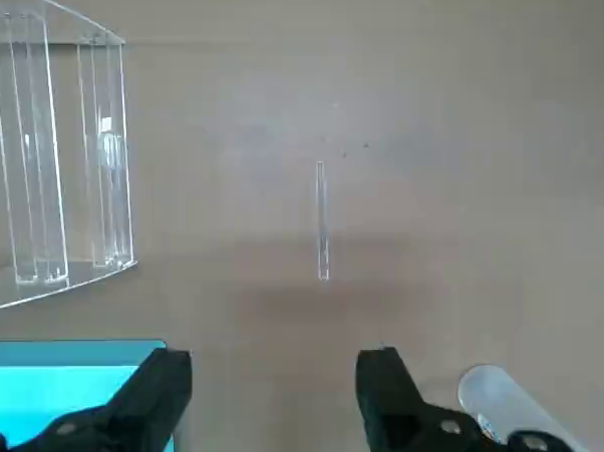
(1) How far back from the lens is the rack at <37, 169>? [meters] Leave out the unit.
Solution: 0.549
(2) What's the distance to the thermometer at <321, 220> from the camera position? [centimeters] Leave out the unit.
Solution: 56.8
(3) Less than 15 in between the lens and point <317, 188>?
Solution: no
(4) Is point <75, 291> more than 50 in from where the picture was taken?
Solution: no
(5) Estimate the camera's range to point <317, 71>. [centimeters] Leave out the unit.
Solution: 54.1
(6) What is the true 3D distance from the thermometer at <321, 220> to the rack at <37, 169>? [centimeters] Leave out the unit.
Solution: 41.2
